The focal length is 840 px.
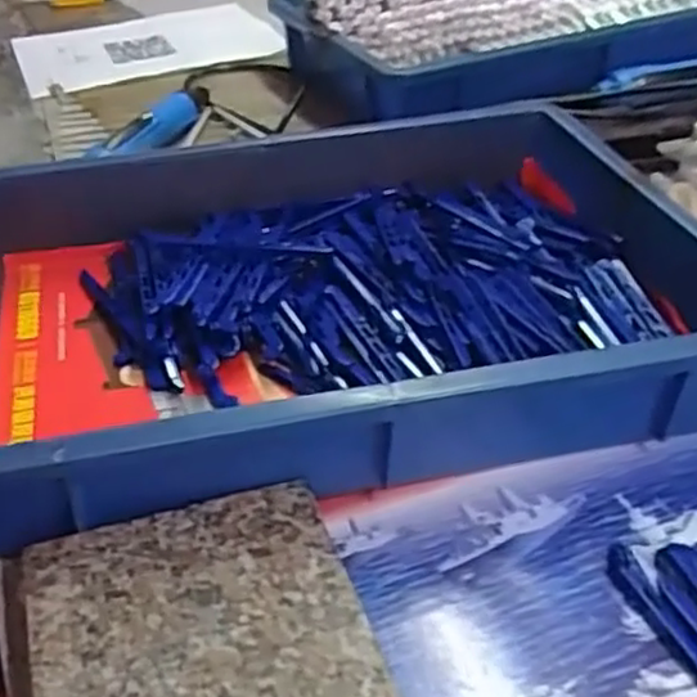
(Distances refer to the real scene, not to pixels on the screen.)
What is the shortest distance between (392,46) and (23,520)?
607mm

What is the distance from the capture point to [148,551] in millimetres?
372

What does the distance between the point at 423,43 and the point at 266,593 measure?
63.6cm

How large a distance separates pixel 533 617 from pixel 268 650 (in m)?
0.121

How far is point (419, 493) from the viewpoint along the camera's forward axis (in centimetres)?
43.6

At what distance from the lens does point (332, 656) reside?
0.337 metres

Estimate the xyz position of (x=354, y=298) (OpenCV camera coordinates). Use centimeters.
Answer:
(0.3, -3.1, 53.2)

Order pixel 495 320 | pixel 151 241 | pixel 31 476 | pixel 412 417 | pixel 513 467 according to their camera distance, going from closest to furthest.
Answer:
1. pixel 31 476
2. pixel 412 417
3. pixel 513 467
4. pixel 495 320
5. pixel 151 241

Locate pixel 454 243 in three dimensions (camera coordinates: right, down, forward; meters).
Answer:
(0.068, -0.069, 0.561)

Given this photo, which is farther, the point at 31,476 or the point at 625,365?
the point at 625,365

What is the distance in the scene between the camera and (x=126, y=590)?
355 mm

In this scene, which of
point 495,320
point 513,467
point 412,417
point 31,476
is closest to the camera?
point 31,476

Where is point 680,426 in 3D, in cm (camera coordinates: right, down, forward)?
(17.1, 4.0, 46.3)

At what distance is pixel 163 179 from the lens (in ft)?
1.910

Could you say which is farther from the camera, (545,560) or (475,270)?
(475,270)

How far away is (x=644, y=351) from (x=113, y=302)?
326 millimetres

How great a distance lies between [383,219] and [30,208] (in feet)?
0.818

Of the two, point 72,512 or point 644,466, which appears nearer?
point 72,512

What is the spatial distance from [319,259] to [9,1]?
2.938ft

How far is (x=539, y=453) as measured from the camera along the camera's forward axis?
45.7 centimetres

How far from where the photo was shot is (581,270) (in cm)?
53.5

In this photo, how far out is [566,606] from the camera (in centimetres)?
39.0

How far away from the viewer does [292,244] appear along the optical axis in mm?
562
